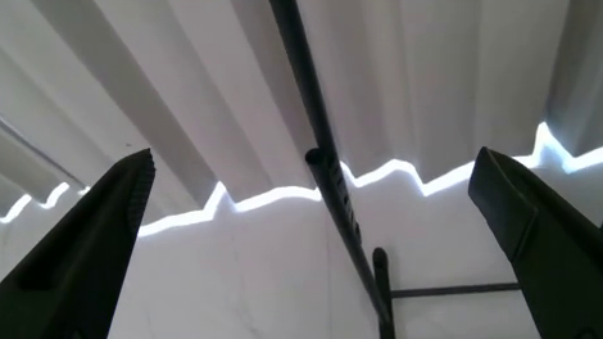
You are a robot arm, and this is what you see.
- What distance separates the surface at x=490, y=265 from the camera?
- 1.079 meters
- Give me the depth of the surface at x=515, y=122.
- 1.089 meters
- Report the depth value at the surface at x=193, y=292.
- 1.206 meters
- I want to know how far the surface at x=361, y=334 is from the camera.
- 1.055 meters
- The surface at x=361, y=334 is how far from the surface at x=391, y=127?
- 0.538 meters
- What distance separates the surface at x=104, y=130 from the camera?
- 1.075 meters
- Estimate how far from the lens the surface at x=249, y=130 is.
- 1.125 meters
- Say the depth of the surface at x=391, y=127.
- 1.129 meters
